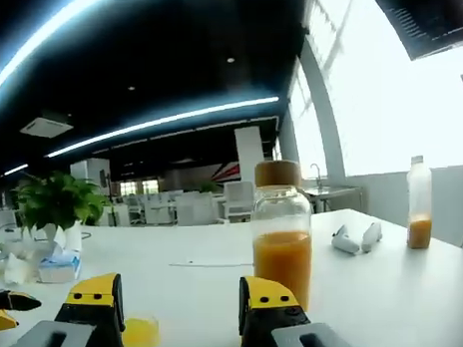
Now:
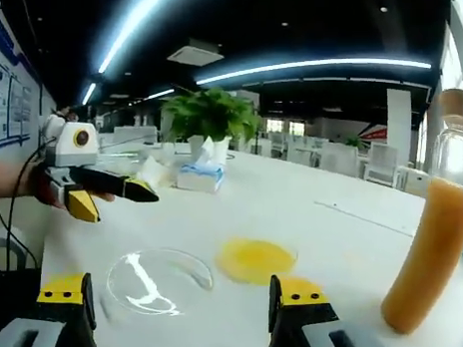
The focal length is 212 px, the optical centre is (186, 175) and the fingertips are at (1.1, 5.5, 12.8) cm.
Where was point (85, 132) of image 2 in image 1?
out of view
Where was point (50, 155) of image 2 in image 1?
out of view
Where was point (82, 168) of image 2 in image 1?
out of view
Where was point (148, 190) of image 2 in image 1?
[30, 299]
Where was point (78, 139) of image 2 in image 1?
out of view
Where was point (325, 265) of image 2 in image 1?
[187, 324]
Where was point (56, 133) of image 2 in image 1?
out of view
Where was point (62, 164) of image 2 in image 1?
out of view
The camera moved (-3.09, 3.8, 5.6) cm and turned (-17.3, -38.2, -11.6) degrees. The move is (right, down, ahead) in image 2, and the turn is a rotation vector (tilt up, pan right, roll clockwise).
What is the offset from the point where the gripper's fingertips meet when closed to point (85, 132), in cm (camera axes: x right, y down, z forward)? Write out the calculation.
Match in image 1: out of view, so can't triangulate
Depth by eye ~ 27.8 cm
Right of the camera ~ -14.7 cm
Down from the camera ~ -6.4 cm
From the fingertips = (right, down, depth) - fingertips = (-14.7, -6.4, 27.8) - (1.1, 5.5, 12.8) = (-15.8, -11.9, 15.0) cm
Between the fingers? no
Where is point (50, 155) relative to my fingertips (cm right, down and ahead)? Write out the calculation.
Match in image 1: out of view, so can't triangulate
Depth by eye ~ 25.7 cm
Right of the camera ~ -19.5 cm
Down from the camera ~ -3.0 cm
From the fingertips = (right, down, depth) - fingertips = (-19.5, -3.0, 25.7) - (1.1, 5.5, 12.8) = (-20.6, -8.5, 12.9) cm
Between the fingers? no
